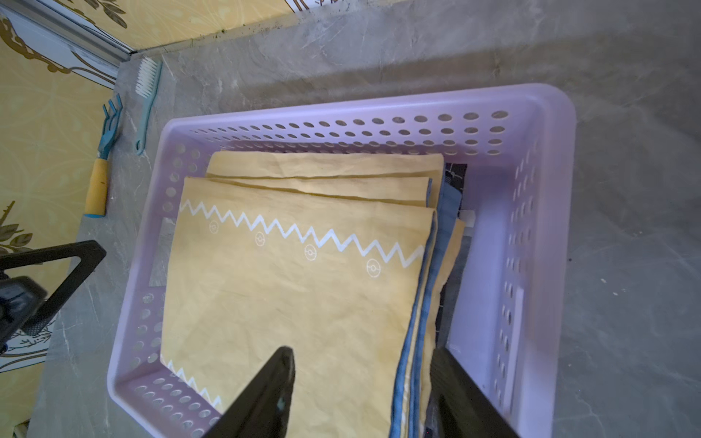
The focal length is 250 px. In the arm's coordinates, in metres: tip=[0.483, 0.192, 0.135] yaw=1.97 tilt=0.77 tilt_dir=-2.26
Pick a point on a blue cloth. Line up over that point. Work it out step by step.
Blue cloth: pixel (425, 303)
Going straight down, the gripper lands at: (394, 331)
Error right in the picture ≈ 0.018 m
Error up in the picture ≈ 0.015 m
Picture right, in the arm's axes = (cos(yaw), sin(yaw)) = (cos(1.97), sin(1.97)) = (-0.389, 0.921)
Picture up, in the arm's axes = (-sin(yaw), cos(yaw)) = (-0.921, -0.389)
Move = error right × picture right + error up × picture up = 0.018 × (-0.389, 0.921) + 0.015 × (-0.921, -0.389) = (-0.021, 0.011) m
Target = tip + move = (0.483, 0.192) + (-0.021, 0.011) = (0.462, 0.203) m
Distance to move = √((-0.021)² + 0.011²) = 0.024 m
Lined up before moving (within 0.02 m)? 0.024 ≥ 0.02, so no
